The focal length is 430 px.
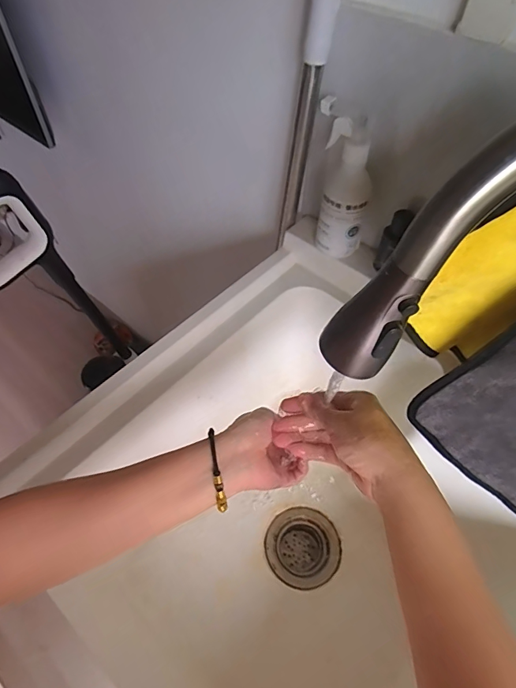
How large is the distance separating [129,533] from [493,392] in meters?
0.32

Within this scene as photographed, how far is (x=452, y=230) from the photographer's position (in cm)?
22.5

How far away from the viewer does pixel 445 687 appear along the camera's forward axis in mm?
238

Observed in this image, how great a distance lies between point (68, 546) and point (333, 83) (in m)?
0.54

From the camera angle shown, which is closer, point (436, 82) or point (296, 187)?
point (436, 82)

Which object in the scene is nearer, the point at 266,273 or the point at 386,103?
the point at 386,103

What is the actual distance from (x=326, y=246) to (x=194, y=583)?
0.50 meters

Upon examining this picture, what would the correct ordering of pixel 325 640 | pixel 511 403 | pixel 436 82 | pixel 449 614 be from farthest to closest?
pixel 325 640 → pixel 436 82 → pixel 511 403 → pixel 449 614

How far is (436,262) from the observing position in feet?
0.79

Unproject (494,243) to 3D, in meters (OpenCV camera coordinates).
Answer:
(0.155, -0.066, 0.282)

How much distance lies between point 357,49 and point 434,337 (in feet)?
1.08

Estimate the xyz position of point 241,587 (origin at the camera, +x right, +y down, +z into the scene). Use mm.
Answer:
(-23, 339, 596)

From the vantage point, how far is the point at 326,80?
1.637ft

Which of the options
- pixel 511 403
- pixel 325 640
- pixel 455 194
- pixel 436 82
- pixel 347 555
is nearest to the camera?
pixel 455 194

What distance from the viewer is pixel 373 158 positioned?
50.4cm

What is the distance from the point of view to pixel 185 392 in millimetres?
553

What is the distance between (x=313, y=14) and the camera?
456 mm

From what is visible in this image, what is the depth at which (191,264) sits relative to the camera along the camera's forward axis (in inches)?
71.38

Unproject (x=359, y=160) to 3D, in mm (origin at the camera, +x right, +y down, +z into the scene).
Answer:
(120, -218, 509)

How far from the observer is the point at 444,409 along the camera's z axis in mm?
396

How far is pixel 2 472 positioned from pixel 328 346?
36.7cm

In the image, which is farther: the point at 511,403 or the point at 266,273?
the point at 266,273

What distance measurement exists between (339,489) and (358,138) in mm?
500
